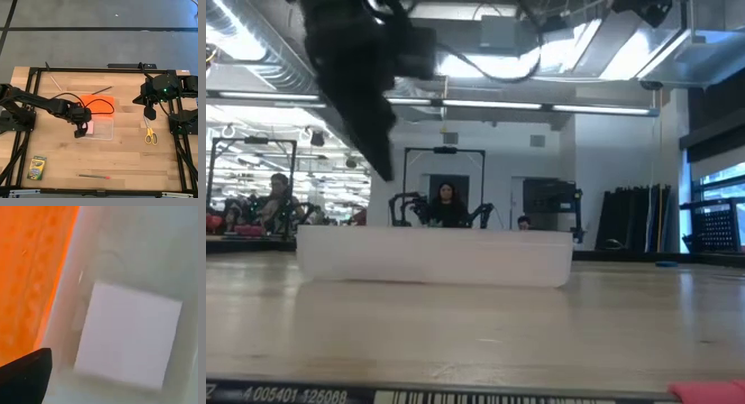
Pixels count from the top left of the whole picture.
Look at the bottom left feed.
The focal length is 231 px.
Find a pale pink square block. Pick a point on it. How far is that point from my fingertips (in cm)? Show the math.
Where the fingertips would meet: pixel (136, 362), depth ≈ 11.0 cm
Pale pink square block: pixel (129, 334), depth ≈ 19.9 cm
Forward = object depth − fingertip depth = 19.9 − 11.0 = 8.9 cm
Right of the fingertips ≈ 0.3 cm
Down from the fingertips ≈ -0.8 cm
Total distance = √(forward² + right² + down²) = √(8.9² + 0.3² + (-0.8)²) = 8.9 cm
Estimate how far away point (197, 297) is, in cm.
20.1
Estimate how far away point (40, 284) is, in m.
0.199
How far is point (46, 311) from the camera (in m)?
0.198
